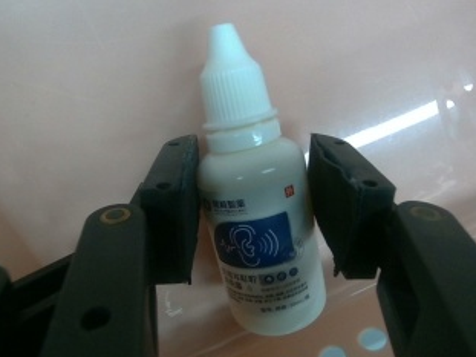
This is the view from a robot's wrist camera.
The true length of the small white bottle seen at (251, 167), not its pixel size, is 8.4 cm.
In reality, the small white bottle seen at (251, 167) is 2.9 cm wide.
The image puts the small white bottle seen at (251, 167) at a depth of 8.3 cm.
